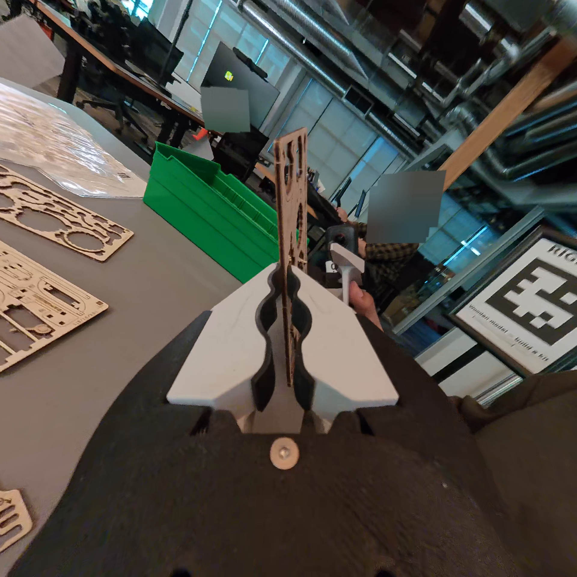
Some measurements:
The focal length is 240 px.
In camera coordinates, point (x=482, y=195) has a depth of 15 ft.
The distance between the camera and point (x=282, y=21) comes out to 16 ft.
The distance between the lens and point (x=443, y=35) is 10 ft.
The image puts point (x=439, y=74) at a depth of 11 ft.
